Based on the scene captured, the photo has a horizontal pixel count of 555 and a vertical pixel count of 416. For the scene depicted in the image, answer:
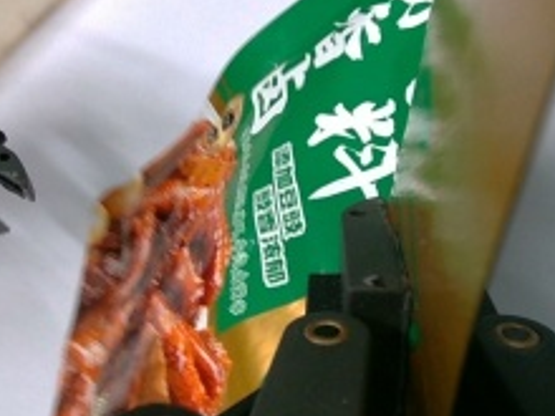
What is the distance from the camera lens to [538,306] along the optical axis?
0.142 m

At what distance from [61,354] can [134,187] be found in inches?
2.80

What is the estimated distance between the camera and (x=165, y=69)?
28.5cm

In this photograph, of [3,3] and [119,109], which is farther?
[3,3]

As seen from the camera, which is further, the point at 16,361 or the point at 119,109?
the point at 119,109

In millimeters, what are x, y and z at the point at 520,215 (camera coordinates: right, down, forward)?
(73, 2, 157)

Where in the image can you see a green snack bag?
[329,152]

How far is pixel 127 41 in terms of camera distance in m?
0.319

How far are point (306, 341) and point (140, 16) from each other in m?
0.302

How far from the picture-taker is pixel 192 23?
0.978 feet

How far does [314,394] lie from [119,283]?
0.519 ft

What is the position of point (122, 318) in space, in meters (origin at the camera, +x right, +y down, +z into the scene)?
(-0.053, 0.038, 0.196)

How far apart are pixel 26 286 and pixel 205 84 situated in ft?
0.385

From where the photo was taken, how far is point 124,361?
0.608 ft

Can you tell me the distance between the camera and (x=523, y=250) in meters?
0.152

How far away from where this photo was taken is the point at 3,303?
0.241m

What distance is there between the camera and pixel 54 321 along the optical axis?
221 millimetres

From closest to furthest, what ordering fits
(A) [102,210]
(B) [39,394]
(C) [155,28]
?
(B) [39,394] → (A) [102,210] → (C) [155,28]
